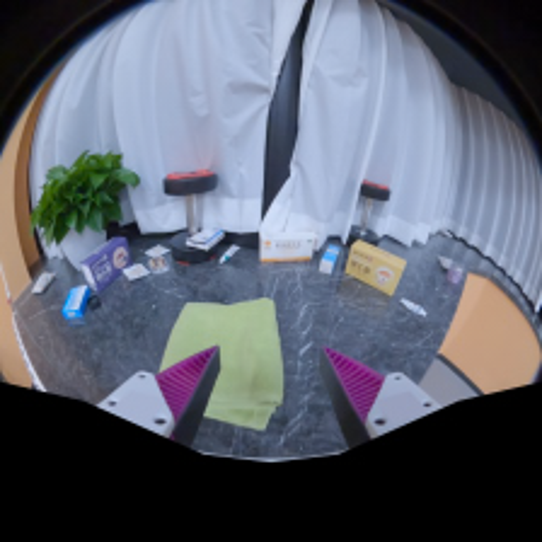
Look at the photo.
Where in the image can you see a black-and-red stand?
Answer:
(189,185)
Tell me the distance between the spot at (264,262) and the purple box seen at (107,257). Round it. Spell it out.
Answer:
nineteen inches
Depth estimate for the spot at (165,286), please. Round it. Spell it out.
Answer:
twenty inches
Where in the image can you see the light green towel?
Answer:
(233,359)
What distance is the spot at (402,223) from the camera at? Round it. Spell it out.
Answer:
thirty-four inches
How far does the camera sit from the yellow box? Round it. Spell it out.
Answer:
twenty-two inches
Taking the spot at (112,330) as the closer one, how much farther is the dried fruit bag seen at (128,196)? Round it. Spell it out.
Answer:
not in view
